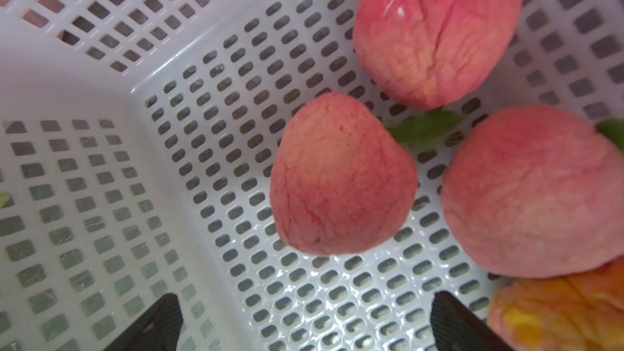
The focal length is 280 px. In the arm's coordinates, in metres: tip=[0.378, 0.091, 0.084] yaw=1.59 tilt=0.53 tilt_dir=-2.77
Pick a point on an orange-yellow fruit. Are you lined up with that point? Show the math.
Orange-yellow fruit: at (595, 334)
Spot straight below the gripper: (325, 251)
Error right in the image ≈ 0.094 m
Error up in the image ≈ -0.004 m
Image right, in the arm's axes = (cos(yaw), sin(yaw)) = (cos(1.59), sin(1.59)) = (-0.019, 1.000)
Image up, in the arm's axes = (-sin(yaw), cos(yaw)) = (-1.000, -0.019)
Move = error right × image right + error up × image up = 0.094 × (-0.019, 1.000) + (-0.004) × (-1.000, -0.019) = (0.002, 0.094) m
Goal = tip + move = (0.378, 0.091) + (0.002, 0.094) = (0.380, 0.185) m
Distance to move = √(0.002² + 0.094²) = 0.094 m
Lined up (within 0.02 m)? 0.094 ≥ 0.02, so no
